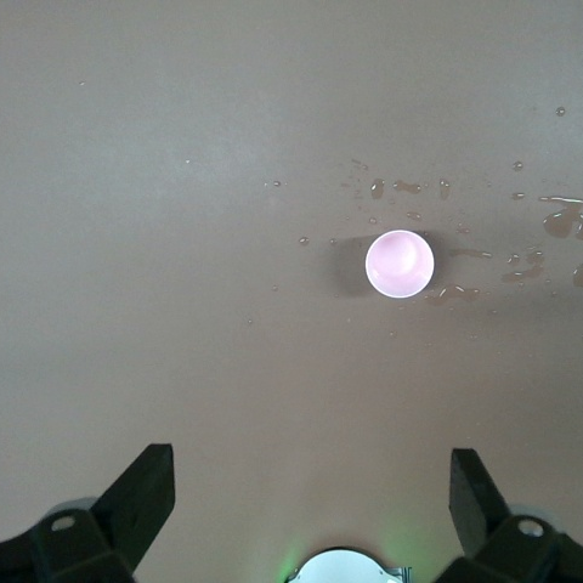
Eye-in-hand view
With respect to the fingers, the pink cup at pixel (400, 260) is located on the right.
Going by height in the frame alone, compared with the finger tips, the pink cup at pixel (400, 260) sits higher.
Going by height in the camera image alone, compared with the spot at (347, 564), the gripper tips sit higher.
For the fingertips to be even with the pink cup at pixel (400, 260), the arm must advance 16.4 inches.
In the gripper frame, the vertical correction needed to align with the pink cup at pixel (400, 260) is 2.8 inches up.
